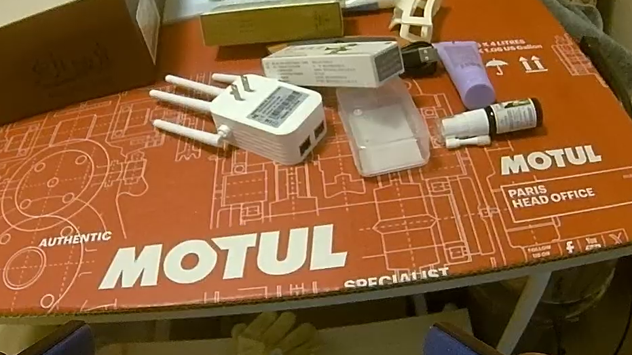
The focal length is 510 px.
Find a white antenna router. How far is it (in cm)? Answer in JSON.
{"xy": [273, 119], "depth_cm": 39.1}
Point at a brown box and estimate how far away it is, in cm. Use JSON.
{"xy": [58, 27], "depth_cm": 45.4}
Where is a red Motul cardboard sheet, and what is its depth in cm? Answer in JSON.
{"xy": [69, 210], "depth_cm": 42.1}
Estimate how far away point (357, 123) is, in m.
0.41
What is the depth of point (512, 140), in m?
0.37
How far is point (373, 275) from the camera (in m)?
0.32
